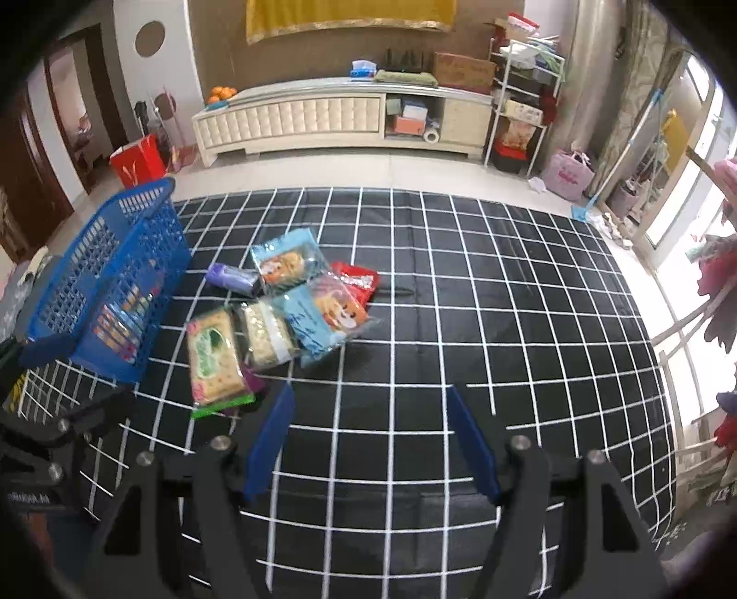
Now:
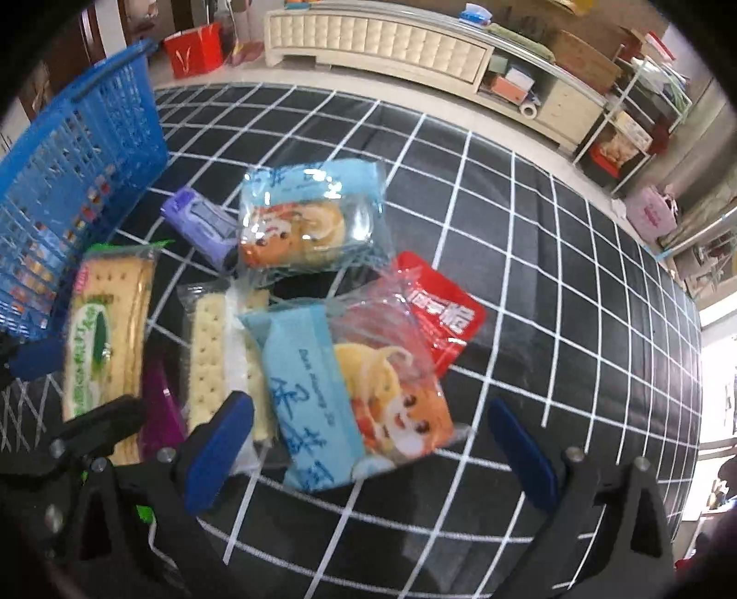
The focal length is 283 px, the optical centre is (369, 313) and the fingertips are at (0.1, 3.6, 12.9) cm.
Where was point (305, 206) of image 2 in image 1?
[283, 254]
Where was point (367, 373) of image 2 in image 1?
[325, 302]
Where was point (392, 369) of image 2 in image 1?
[335, 298]
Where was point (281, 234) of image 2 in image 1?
[277, 267]
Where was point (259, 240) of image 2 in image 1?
[268, 272]
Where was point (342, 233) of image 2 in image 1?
[302, 260]
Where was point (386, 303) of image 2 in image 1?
[327, 278]
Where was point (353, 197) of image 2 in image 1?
[303, 246]
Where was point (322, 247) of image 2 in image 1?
[296, 268]
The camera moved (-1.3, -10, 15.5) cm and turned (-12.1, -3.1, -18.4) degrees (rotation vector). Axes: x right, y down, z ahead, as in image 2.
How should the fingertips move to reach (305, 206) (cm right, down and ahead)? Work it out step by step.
In image 1: (283, 254)
Lens distortion: small
Without the rotation = (283, 254) rotated by (12.1, 3.1, 18.4) degrees = (327, 166)
Shift in y = 166 - 206 = -40 px
Pixels from centre = 166 - 313 = -147 px
Depth = (focal length × move down - pixels from centre × move ahead) / shift = (283 × (-10) - (-147) × 15.5) / (-40) = (-2830 - (-2278.5)) / (-40) = -551.5 / (-40) = 13.8 cm
Right of the camera ≈ -3.4 cm
Down from the camera ≈ -5.6 cm
Offset = (right, down, depth) - fingertips = (-3.4, -5.6, 13.8) - (0.1, 3.6, 12.9) = (-3.5, -9.2, 0.9) cm
Between the fingers? no
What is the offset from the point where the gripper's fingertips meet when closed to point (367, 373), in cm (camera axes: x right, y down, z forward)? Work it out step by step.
In image 1: (325, 302)
Lens distortion: small
Without the rotation = (325, 302) rotated by (12.1, 3.1, 18.4) degrees = (355, 231)
Shift in y = 231 - 373 = -142 px
Pixels from centre = 231 - 313 = -82 px
Depth = (focal length × move down - pixels from centre × move ahead) / shift = (283 × (-10) - (-82) × 15.5) / (-142) = (-2830 - (-1271)) / (-142) = -1559 / (-142) = 11.0 cm
Right of the camera = (x - centre x) × depth / focal length = (367 - 369) × 11.0 / 283 = -0.1 cm
Down from the camera = (y - centre y) × depth / focal length = (373 - 313) × 11.0 / 283 = 2.3 cm
Offset = (right, down, depth) - fingertips = (-0.1, 2.3, 11.0) - (0.1, 3.6, 12.9) = (-0.2, -1.3, -1.9) cm
Between the fingers? maybe
